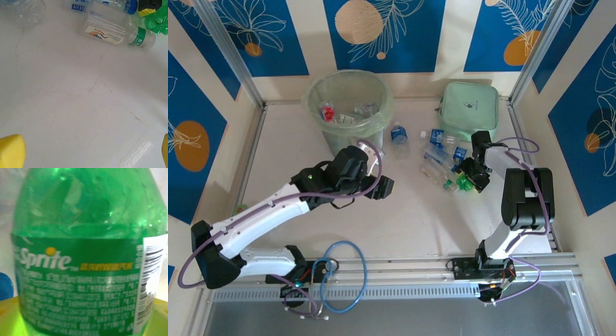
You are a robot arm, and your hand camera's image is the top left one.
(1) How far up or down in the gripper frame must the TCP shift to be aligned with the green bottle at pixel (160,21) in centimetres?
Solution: 2.2 centimetres up
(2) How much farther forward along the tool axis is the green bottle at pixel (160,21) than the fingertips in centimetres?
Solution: About 31.0 centimetres
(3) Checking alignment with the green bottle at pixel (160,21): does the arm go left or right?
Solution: Right
